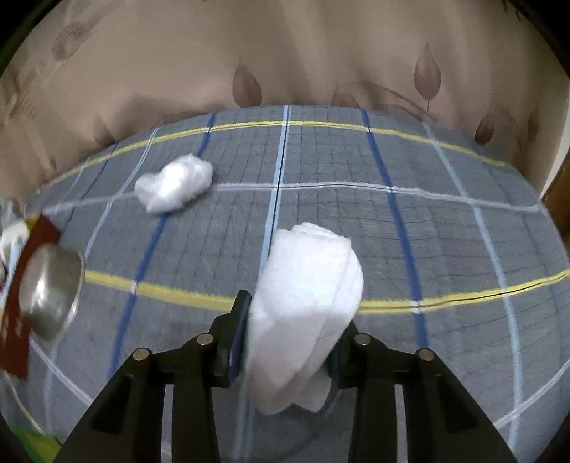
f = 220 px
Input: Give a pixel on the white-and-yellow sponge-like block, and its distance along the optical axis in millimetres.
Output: I can't find the white-and-yellow sponge-like block in this picture.
